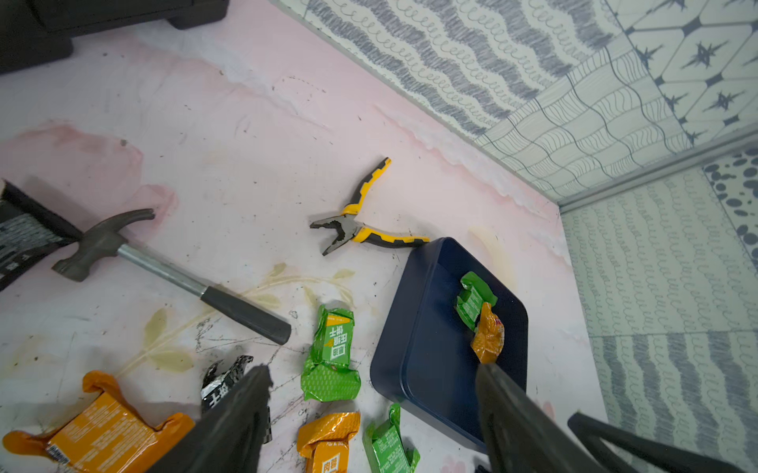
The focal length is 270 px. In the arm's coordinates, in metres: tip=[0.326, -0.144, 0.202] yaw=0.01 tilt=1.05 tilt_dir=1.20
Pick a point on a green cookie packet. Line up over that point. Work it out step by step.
Green cookie packet: pixel (330, 381)
Where the gripper would land: (260, 376)
Gap right in the image: about 0.056 m
Gap up in the image: about -0.004 m
Image right, in the arm's axes = (cos(yaw), sin(yaw)) = (cos(0.01), sin(0.01)) = (1.000, 0.010)
Image up, in the arm's axes = (-sin(yaw), cos(yaw)) = (-0.010, 1.000)
Move = gap right * image right + gap up * image up = 0.056 * (1.000, 0.010) + (-0.004) * (-0.010, 1.000) = (0.056, -0.003) m
Target = tip + move = (0.326, -0.144) + (0.056, -0.003) = (0.382, -0.147) m
Distance to move = sqrt(0.056^2 + (-0.003)^2) = 0.056 m
Lined up before moving (within 0.02 m)? 0.056 >= 0.02, so no
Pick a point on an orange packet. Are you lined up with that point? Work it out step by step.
Orange packet: pixel (488, 342)
Where the gripper would land: (260, 376)
Gap right in the image: about 0.292 m
Gap up in the image: about 0.037 m
Image right, in the arm's axes = (cos(yaw), sin(yaw)) = (cos(0.01), sin(0.01)) = (1.000, 0.010)
Image up, in the arm's axes = (-sin(yaw), cos(yaw)) = (-0.010, 1.000)
Move = gap right * image right + gap up * image up = 0.292 * (1.000, 0.010) + 0.037 * (-0.010, 1.000) = (0.292, 0.040) m
Target = tip + move = (0.326, -0.144) + (0.292, 0.040) = (0.618, -0.104) m
Distance to move = sqrt(0.292^2 + 0.040^2) = 0.295 m
Lined up (within 0.02 m)? 0.295 >= 0.02, so no
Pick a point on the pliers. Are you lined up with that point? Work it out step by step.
Pliers: pixel (351, 230)
Where the gripper would land: (260, 376)
Gap right in the image: about 0.072 m
Gap up in the image: about 0.144 m
Image right, in the arm's axes = (cos(yaw), sin(yaw)) = (cos(0.01), sin(0.01)) = (1.000, 0.010)
Image up, in the arm's axes = (-sin(yaw), cos(yaw)) = (-0.010, 1.000)
Move = gap right * image right + gap up * image up = 0.072 * (1.000, 0.010) + 0.144 * (-0.010, 1.000) = (0.071, 0.145) m
Target = tip + move = (0.326, -0.144) + (0.071, 0.145) = (0.397, 0.001) m
Distance to move = sqrt(0.071^2 + 0.145^2) = 0.161 m
Lined up (within 0.02 m)? 0.161 >= 0.02, so no
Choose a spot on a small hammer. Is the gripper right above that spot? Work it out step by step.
Small hammer: pixel (101, 243)
Where the gripper would land: (260, 376)
Gap right in the image: about -0.128 m
Gap up in the image: about 0.081 m
Image right, in the arm's axes = (cos(yaw), sin(yaw)) = (cos(0.01), sin(0.01)) = (1.000, 0.010)
Image up, in the arm's axes = (-sin(yaw), cos(yaw)) = (-0.010, 1.000)
Move = gap right * image right + gap up * image up = -0.128 * (1.000, 0.010) + 0.081 * (-0.010, 1.000) = (-0.129, 0.080) m
Target = tip + move = (0.326, -0.144) + (-0.129, 0.080) = (0.197, -0.064) m
Distance to move = sqrt((-0.129)^2 + 0.080^2) = 0.152 m
Lined up (within 0.02 m)? 0.152 >= 0.02, so no
